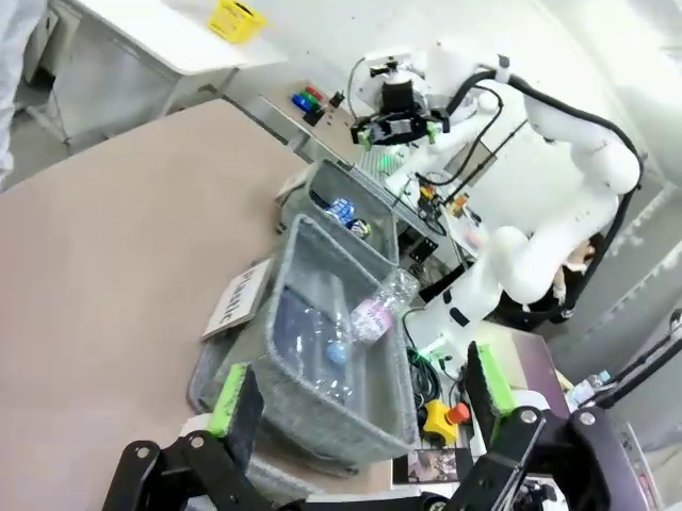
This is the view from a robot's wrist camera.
Estimate how far pixel (227, 20) lies from pixel (266, 289) in the physical scene.
A: 1845 millimetres B: 2840 millimetres
A: 1845 millimetres

Which one is more in the foreground, pixel (97, 164) or pixel (146, 335)?
A: pixel (146, 335) B: pixel (97, 164)
A: pixel (146, 335)

depth from camera for pixel (356, 26)
A: 1272 millimetres B: 611 millimetres C: 2648 millimetres
C: 2648 millimetres

Where along the depth axis is pixel (151, 292), counting from the camera?
A: 404 millimetres B: 751 millimetres
A: 404 millimetres

Between pixel (227, 20) and pixel (658, 275), which is further from where the shot was taken?
A: pixel (227, 20) B: pixel (658, 275)
B: pixel (658, 275)

